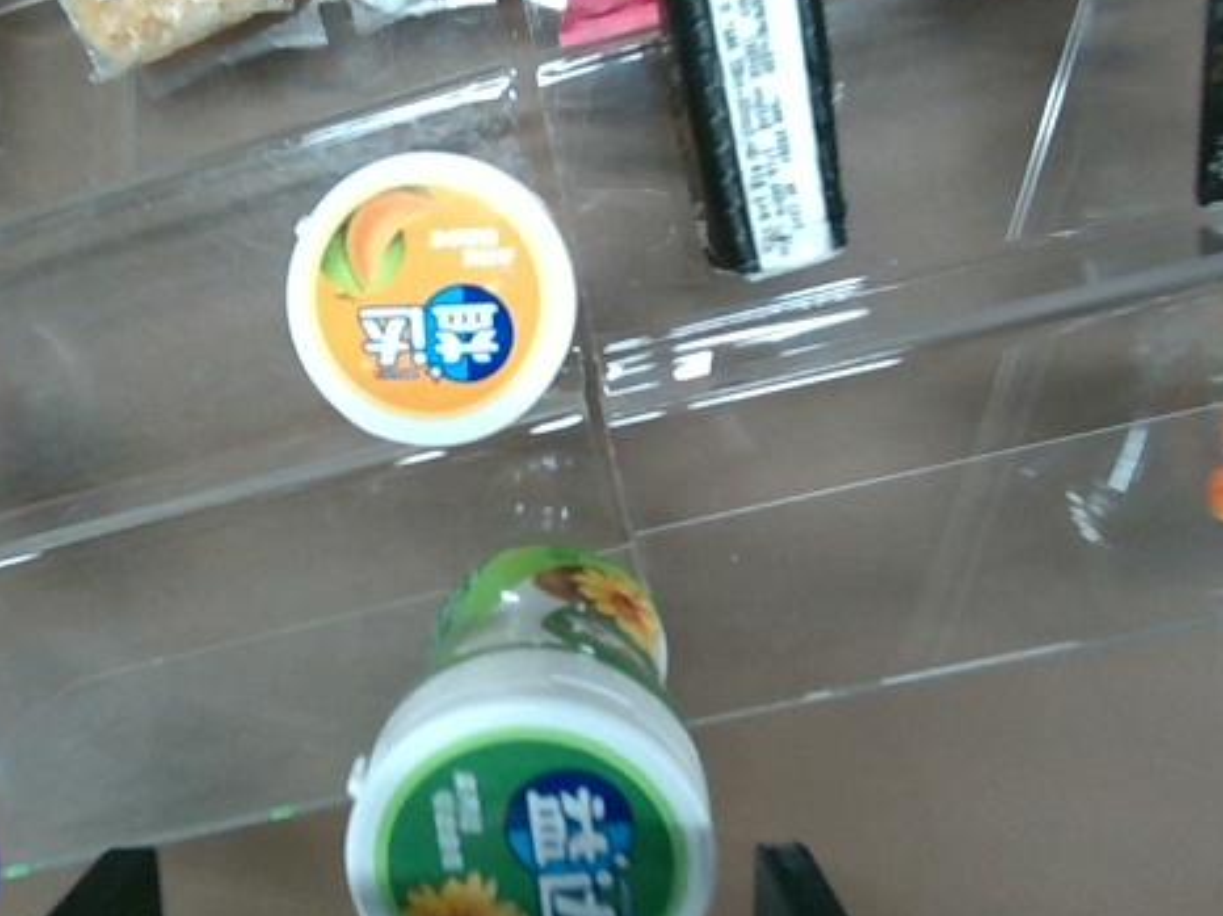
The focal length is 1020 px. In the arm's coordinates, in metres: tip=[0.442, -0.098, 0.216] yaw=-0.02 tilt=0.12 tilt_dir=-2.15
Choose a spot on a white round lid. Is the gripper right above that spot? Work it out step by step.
White round lid: pixel (526, 846)
Going straight down, the gripper lands at: (467, 855)
Gap right in the image: about 0.010 m
Gap up in the image: about 0.006 m
Image right, in the arm's axes = (cos(yaw), sin(yaw)) = (cos(-0.02), sin(-0.02)) = (1.000, -0.020)
Image up, in the arm's axes = (-sin(yaw), cos(yaw)) = (0.020, 1.000)
Move = gap right * image right + gap up * image up = 0.010 * (1.000, -0.020) + 0.006 * (0.020, 1.000) = (0.010, 0.006) m
New position = tip + move = (0.442, -0.098) + (0.010, 0.006) = (0.452, -0.092) m
Length of the move = sqrt(0.010^2 + 0.006^2) = 0.012 m
Lined up (within 0.02 m)? 0.012 < 0.02, so yes
